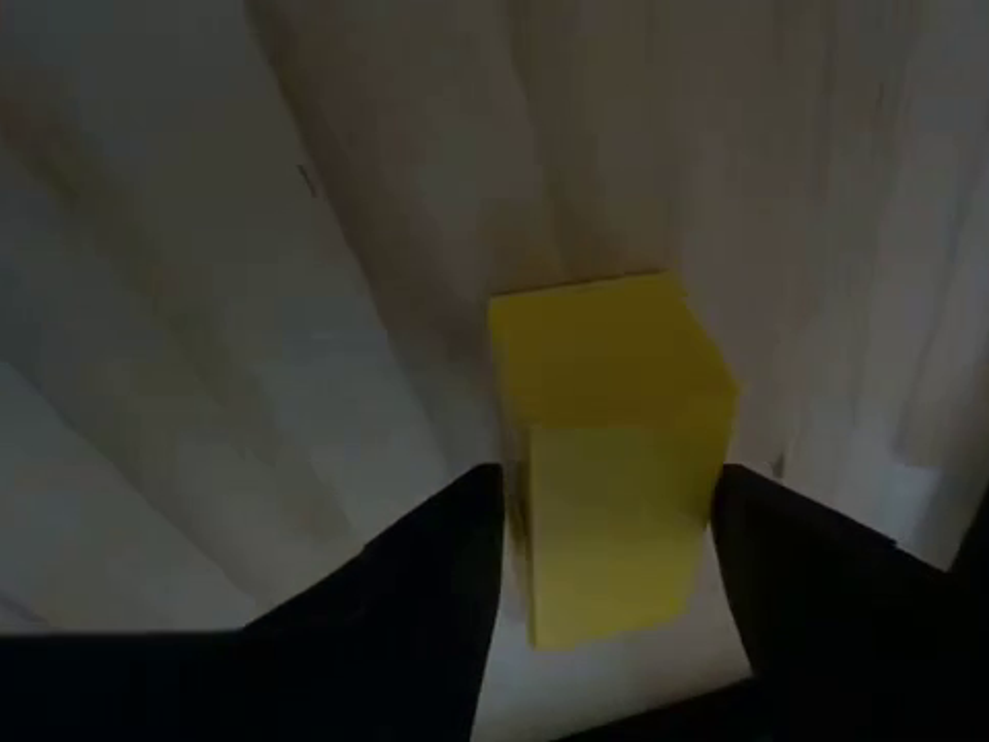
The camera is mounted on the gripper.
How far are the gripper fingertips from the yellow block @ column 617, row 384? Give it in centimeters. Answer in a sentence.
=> I estimate 2.9 centimeters.
